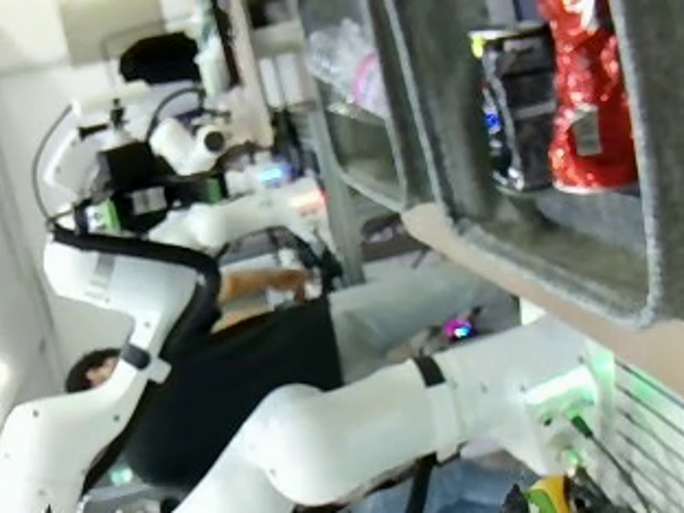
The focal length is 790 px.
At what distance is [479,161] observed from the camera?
23.34 inches

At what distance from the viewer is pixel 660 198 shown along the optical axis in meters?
0.32

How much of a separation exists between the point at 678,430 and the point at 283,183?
6.577 ft

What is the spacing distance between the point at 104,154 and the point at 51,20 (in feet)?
19.57

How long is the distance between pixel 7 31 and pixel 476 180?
20.783 feet

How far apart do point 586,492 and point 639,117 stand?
70.4 cm

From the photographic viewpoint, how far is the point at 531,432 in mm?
899

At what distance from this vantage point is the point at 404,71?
57.8cm

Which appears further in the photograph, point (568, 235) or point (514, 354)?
point (514, 354)

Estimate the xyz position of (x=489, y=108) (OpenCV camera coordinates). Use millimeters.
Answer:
(102, -102, 539)

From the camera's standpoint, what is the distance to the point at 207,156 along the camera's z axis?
2.40 m

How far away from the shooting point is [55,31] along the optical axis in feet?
19.85

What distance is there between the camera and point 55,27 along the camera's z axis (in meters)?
6.05

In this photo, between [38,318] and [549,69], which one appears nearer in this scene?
[549,69]

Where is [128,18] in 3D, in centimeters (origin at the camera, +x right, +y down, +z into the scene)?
(-168.0, -193.7, 611.0)

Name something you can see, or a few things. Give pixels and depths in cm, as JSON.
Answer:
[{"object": "crushed red can", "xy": [588, 75], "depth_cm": 41.9}, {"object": "dark blue can", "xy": [514, 101], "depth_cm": 51.4}]

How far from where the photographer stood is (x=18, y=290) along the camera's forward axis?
6.03 meters

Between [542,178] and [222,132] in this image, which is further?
[222,132]
